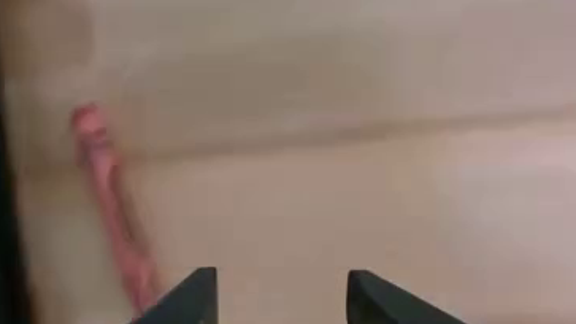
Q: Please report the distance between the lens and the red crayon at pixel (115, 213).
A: Approximately 15.6 centimeters
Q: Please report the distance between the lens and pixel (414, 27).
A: Approximately 14.9 centimeters
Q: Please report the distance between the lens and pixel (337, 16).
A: Approximately 15.1 centimeters
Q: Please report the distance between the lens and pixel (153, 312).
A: Approximately 7.9 centimeters
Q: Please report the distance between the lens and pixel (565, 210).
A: Approximately 14.5 centimeters
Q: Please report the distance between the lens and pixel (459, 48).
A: Approximately 14.8 centimeters
